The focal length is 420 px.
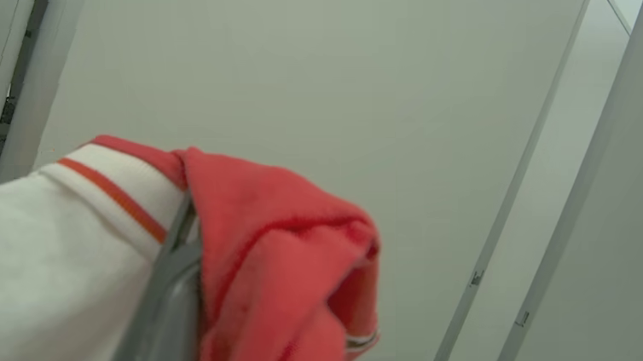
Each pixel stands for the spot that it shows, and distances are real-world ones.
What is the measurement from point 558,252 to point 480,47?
1.510ft

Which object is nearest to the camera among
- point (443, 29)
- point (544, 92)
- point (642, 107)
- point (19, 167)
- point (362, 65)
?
point (19, 167)

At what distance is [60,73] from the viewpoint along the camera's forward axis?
413 mm

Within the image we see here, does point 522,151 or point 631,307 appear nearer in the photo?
point 631,307

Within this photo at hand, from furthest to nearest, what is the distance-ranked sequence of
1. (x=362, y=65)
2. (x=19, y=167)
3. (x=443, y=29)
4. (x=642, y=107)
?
(x=642, y=107) > (x=443, y=29) > (x=362, y=65) > (x=19, y=167)

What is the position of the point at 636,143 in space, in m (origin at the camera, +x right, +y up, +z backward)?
(0.599, 0.073, -0.927)

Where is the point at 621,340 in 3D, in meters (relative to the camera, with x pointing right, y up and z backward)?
(0.535, -0.289, -0.868)

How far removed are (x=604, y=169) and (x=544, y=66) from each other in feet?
1.01

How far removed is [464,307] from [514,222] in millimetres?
253

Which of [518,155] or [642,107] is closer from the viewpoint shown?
[642,107]

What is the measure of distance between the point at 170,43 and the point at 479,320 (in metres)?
0.97

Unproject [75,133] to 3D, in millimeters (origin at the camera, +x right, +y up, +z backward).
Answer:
(-286, 55, -441)

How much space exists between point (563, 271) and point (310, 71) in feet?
2.28

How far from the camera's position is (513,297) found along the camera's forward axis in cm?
105.1

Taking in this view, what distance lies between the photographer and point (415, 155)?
0.89 m

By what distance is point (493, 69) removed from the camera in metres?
0.98

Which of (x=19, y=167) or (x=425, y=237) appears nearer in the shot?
(x=19, y=167)

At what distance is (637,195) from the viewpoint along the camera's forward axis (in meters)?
0.90

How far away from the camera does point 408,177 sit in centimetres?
89.9

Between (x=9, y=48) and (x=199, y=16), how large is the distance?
0.742 ft

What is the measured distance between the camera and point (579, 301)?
936 millimetres

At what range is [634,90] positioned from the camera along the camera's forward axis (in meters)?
0.95

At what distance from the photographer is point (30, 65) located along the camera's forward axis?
0.39m
